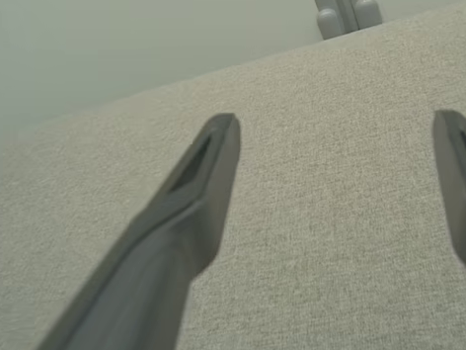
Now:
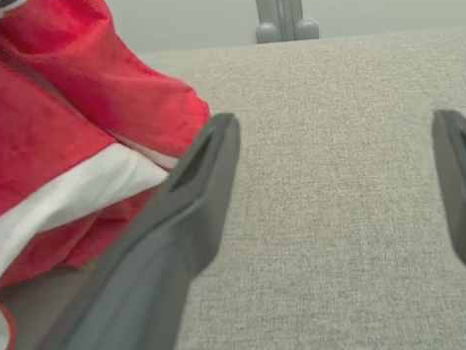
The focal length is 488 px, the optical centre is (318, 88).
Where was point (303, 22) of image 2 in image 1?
[361, 0]
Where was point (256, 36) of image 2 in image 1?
[318, 24]
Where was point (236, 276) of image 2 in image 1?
[335, 299]
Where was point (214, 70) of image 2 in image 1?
[281, 81]
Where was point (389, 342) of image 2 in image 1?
out of view
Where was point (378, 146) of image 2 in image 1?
hidden
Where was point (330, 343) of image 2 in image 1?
out of view
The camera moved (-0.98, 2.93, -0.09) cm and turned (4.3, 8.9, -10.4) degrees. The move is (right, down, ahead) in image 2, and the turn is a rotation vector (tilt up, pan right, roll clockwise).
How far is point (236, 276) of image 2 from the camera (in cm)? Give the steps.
In image 1: (335, 299)
Lens distortion: small
Corrected for the turn = (335, 299) rotated by (-4.3, -8.9, 10.4) degrees = (215, 340)
Shift in y = 340 - 276 = 64 px
Pixels from centre = 340 - 88 = 252 px
Depth = (focal length × move down - pixels from centre × move ahead) / shift = (488 × 2.93 - 252 × (-0.09)) / 64 = (1429.84 - (-22.68)) / 64 = 1452.52 / 64 = 22.7 cm
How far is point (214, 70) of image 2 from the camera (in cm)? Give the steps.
In image 1: (281, 81)
Lens distortion: small
Corrected for the turn = (281, 81) rotated by (-4.3, -8.9, 10.4) degrees = (202, 104)
Shift in y = 104 - 70 = 34 px
Pixels from centre = 104 - 88 = 16 px
Depth = (focal length × move down - pixels from centre × move ahead) / shift = (488 × 2.93 - 16 × (-0.09)) / 34 = (1429.84 - (-1.44)) / 34 = 1431.28 / 34 = 42.1 cm
